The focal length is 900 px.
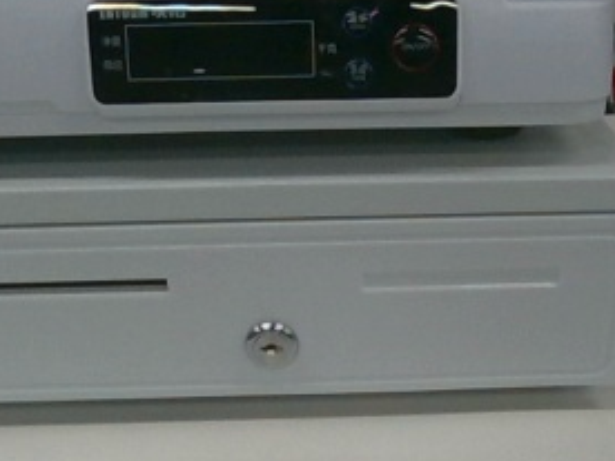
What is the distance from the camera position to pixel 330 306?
1.206 feet

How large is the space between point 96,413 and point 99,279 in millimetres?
72

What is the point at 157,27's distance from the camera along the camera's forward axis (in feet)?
1.096

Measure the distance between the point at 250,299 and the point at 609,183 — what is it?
0.149m

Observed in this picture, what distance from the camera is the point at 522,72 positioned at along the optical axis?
34.2 cm

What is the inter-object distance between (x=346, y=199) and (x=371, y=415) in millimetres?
103

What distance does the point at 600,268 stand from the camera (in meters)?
0.360

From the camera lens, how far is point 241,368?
1.243 feet

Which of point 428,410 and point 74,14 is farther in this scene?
point 428,410

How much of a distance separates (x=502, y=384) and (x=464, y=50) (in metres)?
0.143

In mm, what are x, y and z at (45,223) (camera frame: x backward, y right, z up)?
(-355, -102, 2)

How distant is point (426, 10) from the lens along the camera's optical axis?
0.334 metres

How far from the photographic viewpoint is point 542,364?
378mm

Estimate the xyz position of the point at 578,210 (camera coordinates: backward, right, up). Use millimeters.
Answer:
(-351, 106, 8)

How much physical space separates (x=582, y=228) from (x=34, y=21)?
8.68 inches

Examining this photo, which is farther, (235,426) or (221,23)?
(235,426)

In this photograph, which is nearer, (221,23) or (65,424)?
(221,23)

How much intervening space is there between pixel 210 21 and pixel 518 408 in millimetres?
209

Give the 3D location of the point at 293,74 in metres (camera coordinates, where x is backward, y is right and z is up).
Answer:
(-0.336, -0.006, 0.057)

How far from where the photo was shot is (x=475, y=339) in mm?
374

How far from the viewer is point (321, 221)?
1.164 ft
